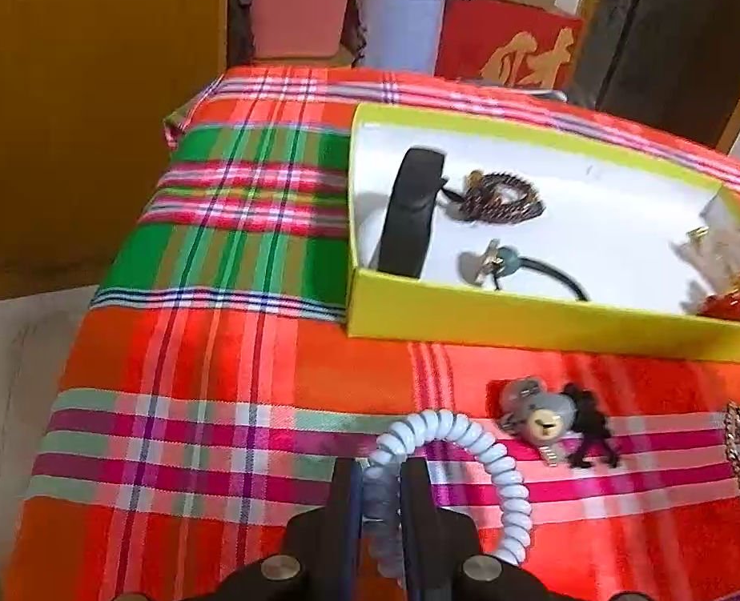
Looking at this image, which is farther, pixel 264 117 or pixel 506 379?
pixel 264 117

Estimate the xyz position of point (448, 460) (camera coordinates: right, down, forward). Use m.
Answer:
(0.027, 0.054, 0.159)

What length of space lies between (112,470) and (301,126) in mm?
243

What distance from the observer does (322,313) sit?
19.6 cm

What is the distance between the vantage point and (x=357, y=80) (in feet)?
1.230

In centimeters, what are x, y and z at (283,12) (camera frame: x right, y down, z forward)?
(-15.8, -52.4, 77.3)

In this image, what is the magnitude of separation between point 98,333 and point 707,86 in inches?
84.16

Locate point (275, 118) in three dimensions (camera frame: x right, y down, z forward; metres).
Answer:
(-0.064, -0.123, 0.312)

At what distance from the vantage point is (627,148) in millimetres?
374

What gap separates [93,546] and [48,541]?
0.017 m

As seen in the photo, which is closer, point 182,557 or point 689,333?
point 182,557

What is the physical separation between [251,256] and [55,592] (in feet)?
0.517

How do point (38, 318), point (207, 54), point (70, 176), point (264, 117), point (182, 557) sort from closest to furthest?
point (182, 557) < point (264, 117) < point (207, 54) < point (70, 176) < point (38, 318)

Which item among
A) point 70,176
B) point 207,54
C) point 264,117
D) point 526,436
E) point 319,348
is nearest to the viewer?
point 526,436

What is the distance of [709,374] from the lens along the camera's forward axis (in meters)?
0.202

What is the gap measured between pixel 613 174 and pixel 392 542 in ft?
0.939

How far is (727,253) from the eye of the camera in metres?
0.236

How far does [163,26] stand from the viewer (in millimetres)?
546

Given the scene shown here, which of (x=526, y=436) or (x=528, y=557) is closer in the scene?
(x=528, y=557)

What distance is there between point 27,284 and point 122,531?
877 mm

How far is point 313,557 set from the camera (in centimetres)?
8.1

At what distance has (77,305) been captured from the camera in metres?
0.809

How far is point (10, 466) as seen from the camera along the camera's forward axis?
1.900ft
